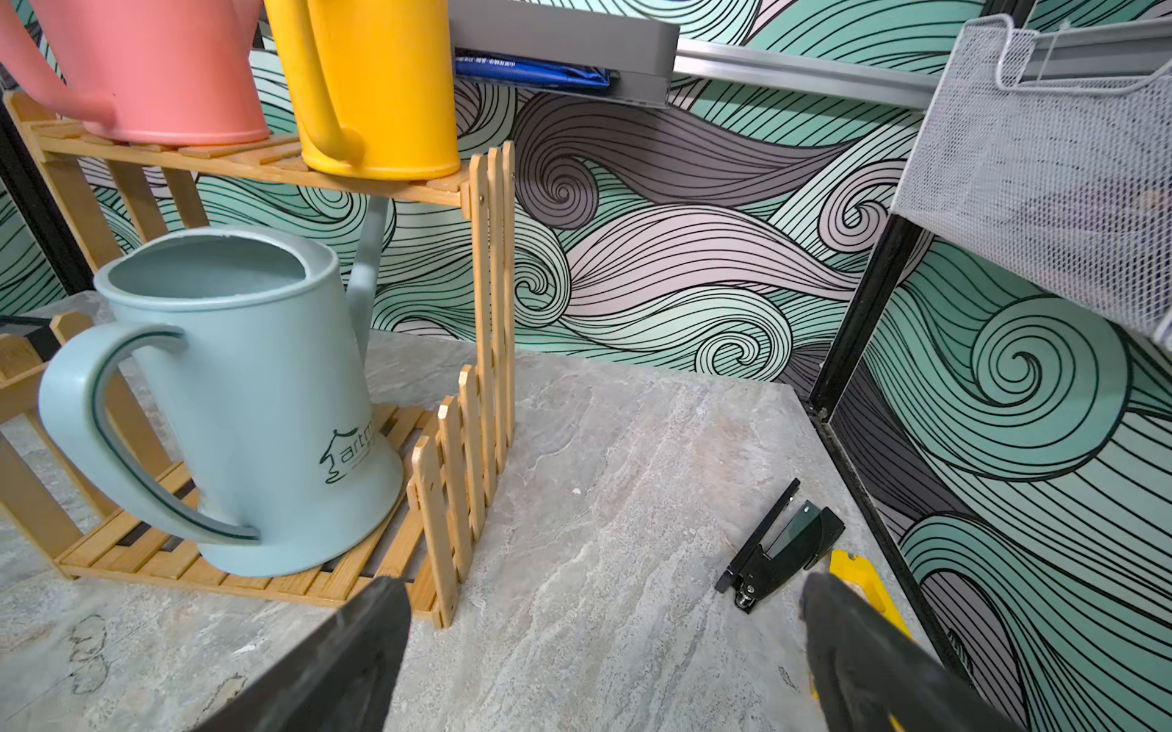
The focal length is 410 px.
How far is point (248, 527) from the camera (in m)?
0.28
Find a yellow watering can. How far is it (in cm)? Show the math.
Location: (364, 52)
Opposite edges: (290, 94), (452, 81)
Apparent size = √((452 − 290)² + (94 − 81)²) = 163 px
Real size ≈ 9.1 cm
Distance = focal length × real size / apparent size = 410 × 9.1 / 163 = 22.9 cm
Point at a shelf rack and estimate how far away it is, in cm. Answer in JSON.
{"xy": [453, 440], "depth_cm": 27.6}
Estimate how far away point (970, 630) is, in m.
0.39
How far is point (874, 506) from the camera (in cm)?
52.8
